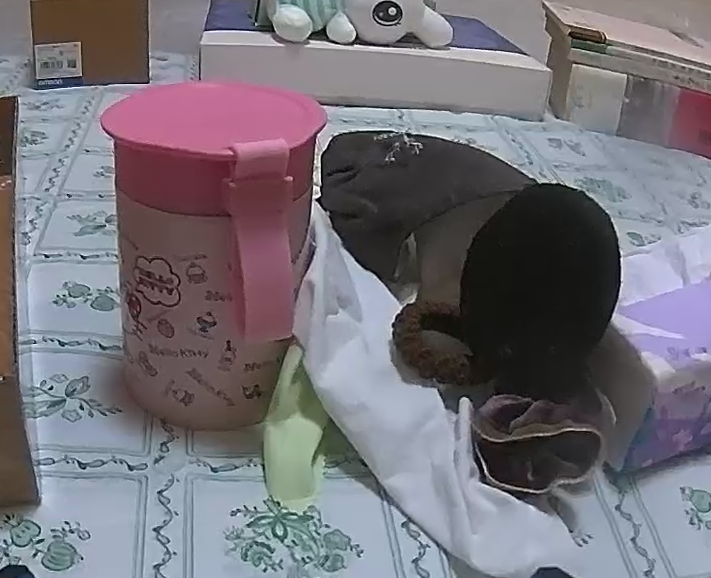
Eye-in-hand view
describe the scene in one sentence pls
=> A pink lidded container stands on a patterned tablecloth next to a pile of dark and white fabric items, with boxes and a plush toy behind.
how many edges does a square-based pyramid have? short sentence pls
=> A square-based pyramid has 8 edges.
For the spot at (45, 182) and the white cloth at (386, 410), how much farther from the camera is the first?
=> 20.7 cm.
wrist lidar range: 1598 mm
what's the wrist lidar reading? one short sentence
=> The wrist lidar reads 1598 mm.
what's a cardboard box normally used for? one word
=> Storage
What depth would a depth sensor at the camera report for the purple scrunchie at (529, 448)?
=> 29.7 cm.
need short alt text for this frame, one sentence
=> Pink container and a heap of fabric on a cloth-covered table.
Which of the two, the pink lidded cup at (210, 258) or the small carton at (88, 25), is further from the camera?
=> The small carton.
